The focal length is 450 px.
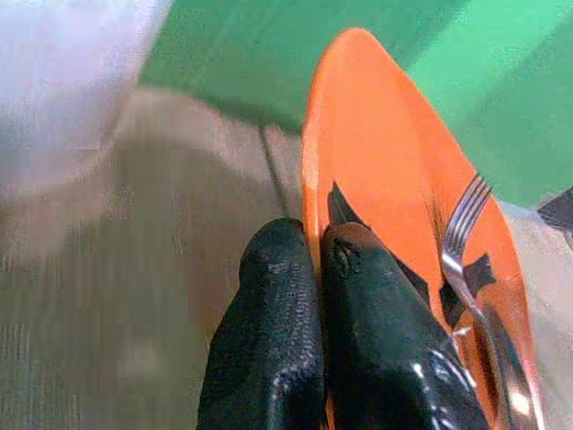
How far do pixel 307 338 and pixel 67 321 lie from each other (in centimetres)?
11.0

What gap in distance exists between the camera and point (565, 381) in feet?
1.02

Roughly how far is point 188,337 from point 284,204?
104mm

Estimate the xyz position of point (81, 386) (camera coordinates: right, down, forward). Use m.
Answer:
(-0.061, 0.052, 0.134)

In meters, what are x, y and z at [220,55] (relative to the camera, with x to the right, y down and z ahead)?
(-0.036, -0.087, 0.239)

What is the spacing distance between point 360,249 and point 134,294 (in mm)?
111

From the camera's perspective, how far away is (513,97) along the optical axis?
34.7 centimetres

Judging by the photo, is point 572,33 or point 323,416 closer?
point 323,416

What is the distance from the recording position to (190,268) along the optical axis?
0.597 ft

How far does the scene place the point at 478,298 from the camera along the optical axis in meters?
0.21

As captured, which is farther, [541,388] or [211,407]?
[541,388]

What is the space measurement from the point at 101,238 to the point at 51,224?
1.8 cm

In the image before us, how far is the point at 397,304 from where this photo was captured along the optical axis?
66 mm

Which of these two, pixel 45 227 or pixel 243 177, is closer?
pixel 45 227

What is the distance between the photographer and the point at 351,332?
65 mm

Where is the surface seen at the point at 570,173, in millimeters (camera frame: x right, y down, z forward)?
(302, -44, 478)

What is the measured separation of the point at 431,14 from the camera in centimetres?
26.1

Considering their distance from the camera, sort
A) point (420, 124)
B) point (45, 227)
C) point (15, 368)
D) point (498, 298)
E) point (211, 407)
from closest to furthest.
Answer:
1. point (211, 407)
2. point (15, 368)
3. point (45, 227)
4. point (420, 124)
5. point (498, 298)

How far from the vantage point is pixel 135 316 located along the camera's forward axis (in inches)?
6.16

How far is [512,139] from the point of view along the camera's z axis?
393 millimetres

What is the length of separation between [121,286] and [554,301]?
375mm

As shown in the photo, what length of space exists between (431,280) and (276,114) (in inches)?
5.84

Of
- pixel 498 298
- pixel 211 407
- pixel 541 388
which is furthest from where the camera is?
pixel 541 388
